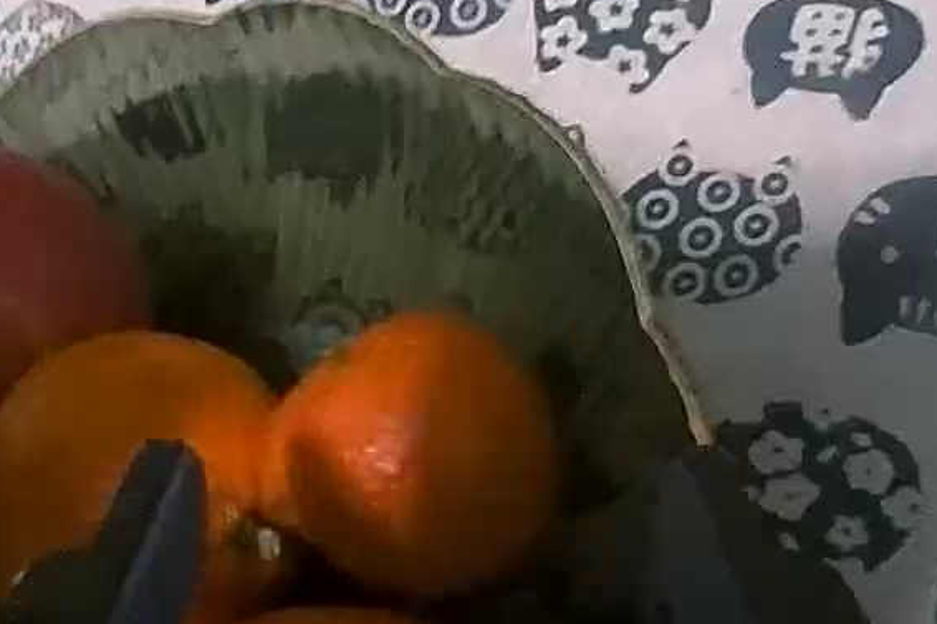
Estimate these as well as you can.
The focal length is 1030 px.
For the bowl @ (288,86) versus the orange @ (413,451) in the camera frame, the vertical direction is up.
Answer: to be horizontally centred in the photo, the bowl @ (288,86) moves right.
For the smaller red apple to get to the bowl @ (288,86), it must be dragged across the image to the right.
In image terms, the vertical direction the orange @ (413,451) must move to reach the smaller red apple is up.
